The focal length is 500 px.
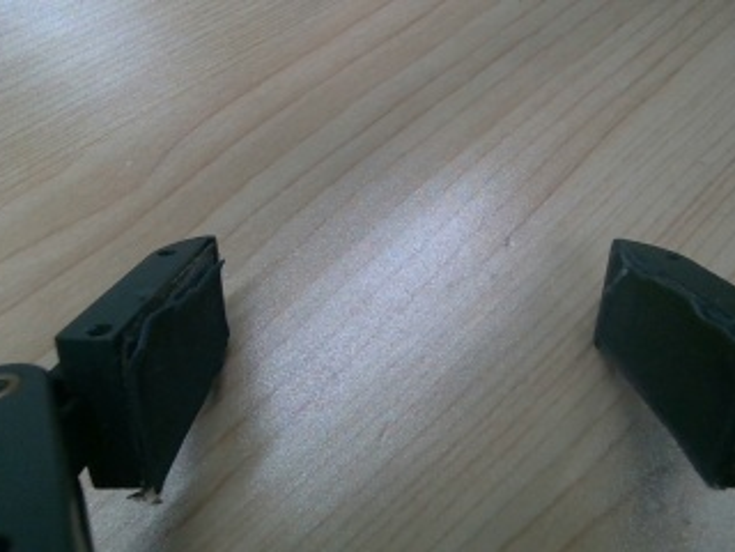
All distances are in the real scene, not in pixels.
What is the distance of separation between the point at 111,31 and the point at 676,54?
6.36 inches

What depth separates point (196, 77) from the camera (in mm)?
136

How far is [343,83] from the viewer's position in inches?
5.29

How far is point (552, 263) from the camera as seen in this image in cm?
11.1

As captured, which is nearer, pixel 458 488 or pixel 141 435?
pixel 141 435

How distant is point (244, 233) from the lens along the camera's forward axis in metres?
0.115

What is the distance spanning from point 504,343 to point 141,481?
0.070 metres

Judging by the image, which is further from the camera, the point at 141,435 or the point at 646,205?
the point at 646,205

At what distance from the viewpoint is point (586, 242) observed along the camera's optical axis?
113 mm

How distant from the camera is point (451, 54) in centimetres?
13.9

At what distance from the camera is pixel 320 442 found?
0.096m

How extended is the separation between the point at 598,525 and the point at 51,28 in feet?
0.603

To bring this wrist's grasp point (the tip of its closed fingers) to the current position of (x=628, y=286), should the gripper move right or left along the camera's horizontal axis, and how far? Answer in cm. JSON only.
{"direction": "right", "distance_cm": 2.7}

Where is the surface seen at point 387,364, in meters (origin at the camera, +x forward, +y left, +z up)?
(0.102, -0.004, -0.018)

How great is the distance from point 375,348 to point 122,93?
0.096m

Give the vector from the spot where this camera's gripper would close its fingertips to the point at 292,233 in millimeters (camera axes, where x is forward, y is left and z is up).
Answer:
(4, 30, 12)

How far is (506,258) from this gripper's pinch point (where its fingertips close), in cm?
1.9

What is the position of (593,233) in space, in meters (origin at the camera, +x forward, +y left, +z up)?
(0.114, -0.053, 0.010)

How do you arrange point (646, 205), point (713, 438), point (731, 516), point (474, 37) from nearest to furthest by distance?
point (713, 438)
point (731, 516)
point (646, 205)
point (474, 37)

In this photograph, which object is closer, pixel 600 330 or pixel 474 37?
pixel 600 330

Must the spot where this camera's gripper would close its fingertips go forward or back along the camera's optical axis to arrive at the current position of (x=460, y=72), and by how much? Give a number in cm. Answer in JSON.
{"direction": "forward", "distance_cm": 2.5}

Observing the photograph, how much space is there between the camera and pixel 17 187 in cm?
12.1

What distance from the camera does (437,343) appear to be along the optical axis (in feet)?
0.340

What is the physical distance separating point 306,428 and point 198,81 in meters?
0.096

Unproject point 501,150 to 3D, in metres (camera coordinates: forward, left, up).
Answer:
(0.124, -0.034, 0.031)

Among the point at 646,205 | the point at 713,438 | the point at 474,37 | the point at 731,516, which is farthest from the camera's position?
the point at 474,37
